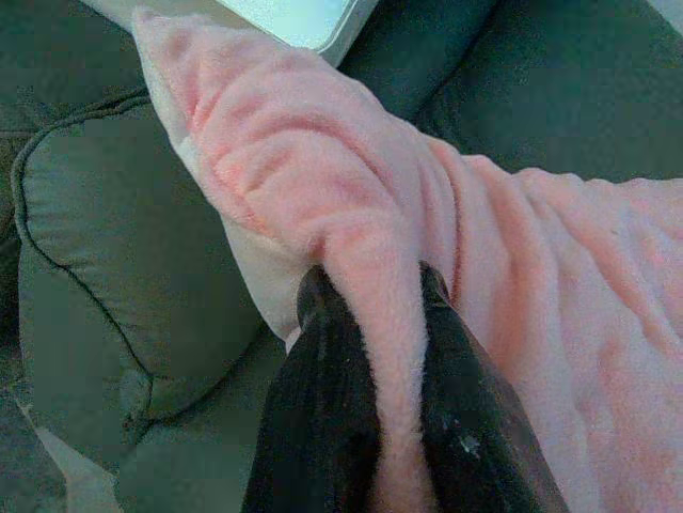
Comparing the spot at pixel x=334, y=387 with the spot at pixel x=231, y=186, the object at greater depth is the spot at pixel x=231, y=186.
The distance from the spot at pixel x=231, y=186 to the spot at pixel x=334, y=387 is 5.7 centimetres.
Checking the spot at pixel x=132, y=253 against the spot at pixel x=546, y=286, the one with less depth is the spot at pixel x=546, y=286.
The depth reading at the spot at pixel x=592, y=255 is 13.8 centimetres.
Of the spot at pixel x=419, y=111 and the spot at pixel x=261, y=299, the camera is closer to the spot at pixel x=261, y=299.
